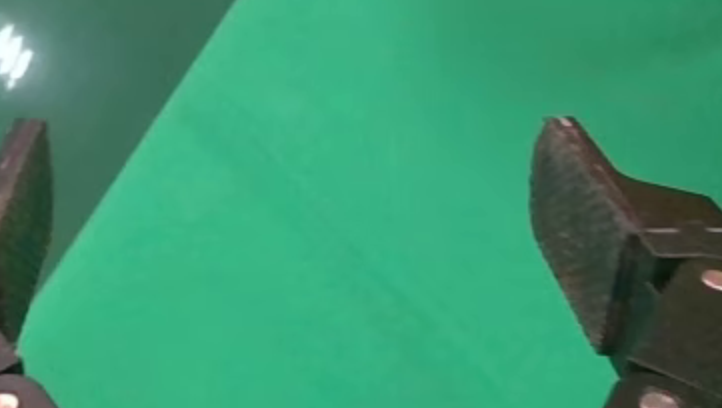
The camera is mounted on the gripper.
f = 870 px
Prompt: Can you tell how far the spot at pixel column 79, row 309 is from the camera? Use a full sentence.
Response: The distance from the camera to the spot at pixel column 79, row 309 is 429 mm.

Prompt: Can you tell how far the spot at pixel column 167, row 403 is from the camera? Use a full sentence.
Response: The distance from the camera to the spot at pixel column 167, row 403 is 401 mm.

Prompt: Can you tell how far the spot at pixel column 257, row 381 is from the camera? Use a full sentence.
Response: The distance from the camera to the spot at pixel column 257, row 381 is 377 mm.

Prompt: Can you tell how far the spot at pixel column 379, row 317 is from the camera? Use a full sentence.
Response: The distance from the camera to the spot at pixel column 379, row 317 is 349 mm.

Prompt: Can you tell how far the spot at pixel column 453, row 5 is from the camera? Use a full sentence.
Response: The distance from the camera to the spot at pixel column 453, row 5 is 332 mm.

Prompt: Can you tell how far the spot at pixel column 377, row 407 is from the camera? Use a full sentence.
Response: The distance from the camera to the spot at pixel column 377, row 407 is 350 mm.

